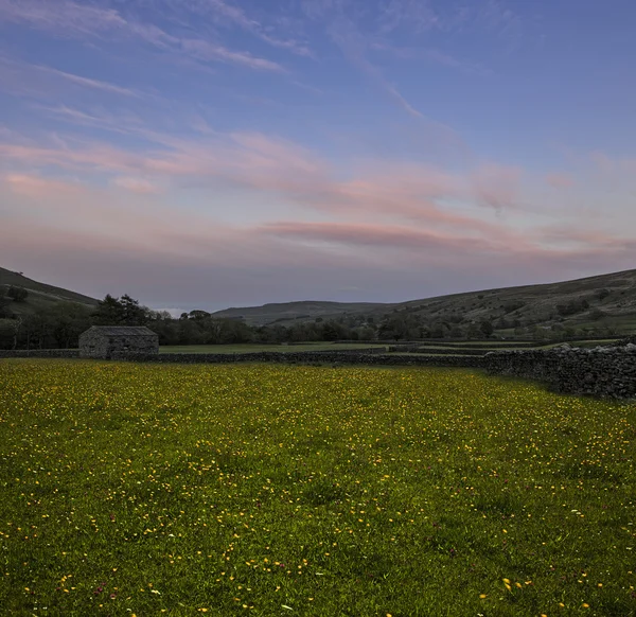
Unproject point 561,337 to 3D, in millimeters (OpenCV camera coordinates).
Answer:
(33868, 4058, 66000)

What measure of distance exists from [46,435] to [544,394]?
70.2 feet

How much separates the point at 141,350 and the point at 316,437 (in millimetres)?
54835

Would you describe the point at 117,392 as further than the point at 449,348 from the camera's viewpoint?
No

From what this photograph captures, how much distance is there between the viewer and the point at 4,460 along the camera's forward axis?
1192 centimetres

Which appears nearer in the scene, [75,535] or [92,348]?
[75,535]

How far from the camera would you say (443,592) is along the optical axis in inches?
265

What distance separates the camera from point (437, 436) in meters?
15.0

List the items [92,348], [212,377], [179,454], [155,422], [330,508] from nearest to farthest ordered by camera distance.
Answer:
[330,508] → [179,454] → [155,422] → [212,377] → [92,348]

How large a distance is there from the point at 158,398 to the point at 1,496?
11.6 metres

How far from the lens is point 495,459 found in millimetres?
12750

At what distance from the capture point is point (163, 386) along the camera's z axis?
84.5ft

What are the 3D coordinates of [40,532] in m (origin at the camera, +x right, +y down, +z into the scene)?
(-4.82, 3.90, 8.24)

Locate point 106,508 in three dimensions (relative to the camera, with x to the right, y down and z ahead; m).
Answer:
(-4.17, 3.94, 9.35)

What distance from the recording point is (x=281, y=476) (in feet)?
36.9

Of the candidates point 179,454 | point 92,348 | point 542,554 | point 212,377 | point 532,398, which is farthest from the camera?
point 92,348

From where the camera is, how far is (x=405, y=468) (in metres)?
11.9

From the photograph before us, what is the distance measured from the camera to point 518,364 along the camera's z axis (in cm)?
3316

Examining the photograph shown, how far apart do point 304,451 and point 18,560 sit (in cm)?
737

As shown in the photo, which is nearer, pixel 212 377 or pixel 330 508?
pixel 330 508

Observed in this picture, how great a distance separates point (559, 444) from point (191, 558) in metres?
11.2

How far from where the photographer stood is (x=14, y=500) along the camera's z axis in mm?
9586

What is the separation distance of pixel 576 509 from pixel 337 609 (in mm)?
5949
